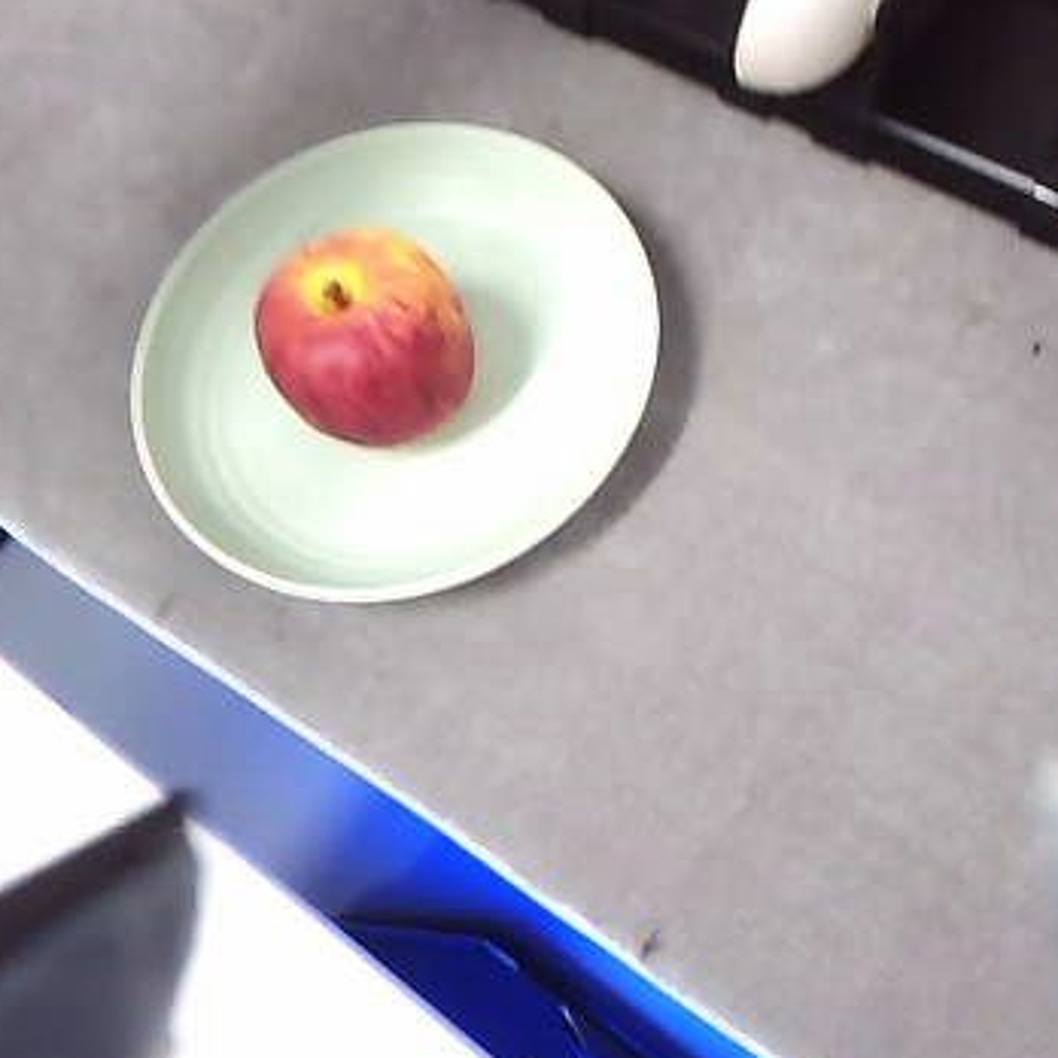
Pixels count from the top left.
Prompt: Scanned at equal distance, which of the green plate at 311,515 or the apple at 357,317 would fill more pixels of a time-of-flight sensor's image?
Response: the green plate

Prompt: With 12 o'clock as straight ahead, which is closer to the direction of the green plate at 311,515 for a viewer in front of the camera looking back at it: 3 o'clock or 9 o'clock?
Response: 3 o'clock

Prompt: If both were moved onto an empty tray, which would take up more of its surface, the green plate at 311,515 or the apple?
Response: the green plate

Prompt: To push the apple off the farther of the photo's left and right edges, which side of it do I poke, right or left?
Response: left

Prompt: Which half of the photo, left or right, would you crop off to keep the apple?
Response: right

